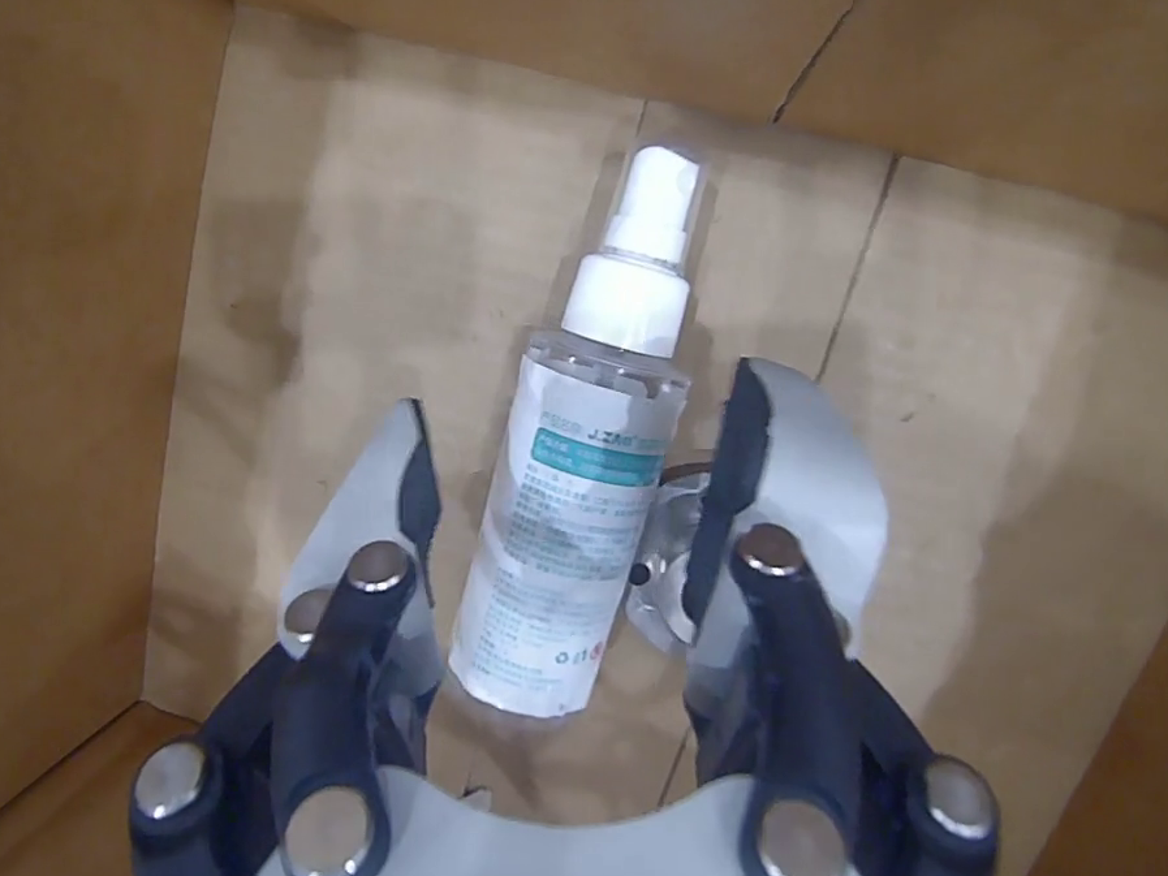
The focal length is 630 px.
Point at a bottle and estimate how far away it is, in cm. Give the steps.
Pixel: (599, 392)
Edges: (497, 706), (677, 154)
Apparent size = sqrt((677 - 497)**2 + (706 - 154)**2) = 581 px
Real size ~ 13.2 cm
Distance = focal length * real size / apparent size = 630 * 13.2 / 581 = 14.3 cm
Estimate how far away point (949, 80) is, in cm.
10.1
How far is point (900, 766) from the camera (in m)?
0.071
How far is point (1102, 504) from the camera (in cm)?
15.5
